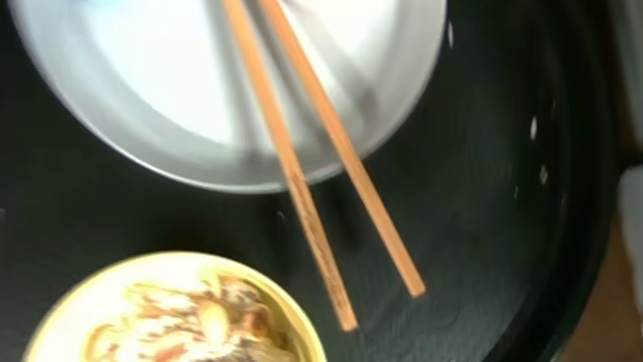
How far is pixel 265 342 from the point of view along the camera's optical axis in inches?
8.96

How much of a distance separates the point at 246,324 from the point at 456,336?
4.41 inches

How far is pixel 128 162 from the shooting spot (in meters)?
0.248

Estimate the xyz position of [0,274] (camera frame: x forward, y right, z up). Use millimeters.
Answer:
(242, -149, -44)

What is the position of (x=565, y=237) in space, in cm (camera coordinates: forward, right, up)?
(26.5, 13.6, -3.1)

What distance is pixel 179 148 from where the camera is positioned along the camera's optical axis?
24.2 centimetres

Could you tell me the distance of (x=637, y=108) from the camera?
25.0 cm

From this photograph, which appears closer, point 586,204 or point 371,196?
point 371,196

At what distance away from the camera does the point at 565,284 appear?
0.260m

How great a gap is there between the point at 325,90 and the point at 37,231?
0.151 m

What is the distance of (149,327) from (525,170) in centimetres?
20.7

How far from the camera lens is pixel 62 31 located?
0.760ft

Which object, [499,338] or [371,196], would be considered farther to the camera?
[499,338]

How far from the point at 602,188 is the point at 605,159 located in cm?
1.6

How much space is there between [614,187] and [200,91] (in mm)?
223

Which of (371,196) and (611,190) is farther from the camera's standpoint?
(611,190)

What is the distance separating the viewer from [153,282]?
9.19 inches

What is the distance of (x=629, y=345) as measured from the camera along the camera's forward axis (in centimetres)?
27.5

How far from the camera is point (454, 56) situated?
26.1 cm

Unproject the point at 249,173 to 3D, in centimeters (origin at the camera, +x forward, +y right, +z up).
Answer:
(24.4, -3.3, 0.3)
